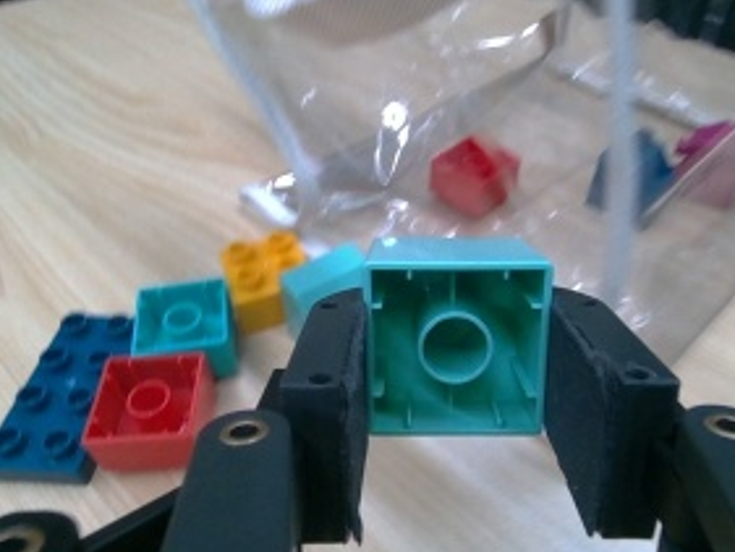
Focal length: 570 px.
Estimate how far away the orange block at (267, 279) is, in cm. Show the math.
True size ≈ 3.4 cm
Endpoints: (259, 245), (279, 324)
Apparent size = √((279 − 259)² + (324 − 245)²) = 81 px
Depth = focal length × true size / apparent size = 570 × 3.4 / 81 = 23.9 cm
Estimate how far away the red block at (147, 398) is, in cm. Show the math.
True size ≈ 3.6 cm
Endpoints: (147, 357), (147, 469)
Apparent size = 469 − 357 = 112 px
Depth = focal length × true size / apparent size = 570 × 3.6 / 112 = 18.3 cm
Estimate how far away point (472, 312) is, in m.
0.10
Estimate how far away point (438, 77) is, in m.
0.37
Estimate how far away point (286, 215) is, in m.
0.26
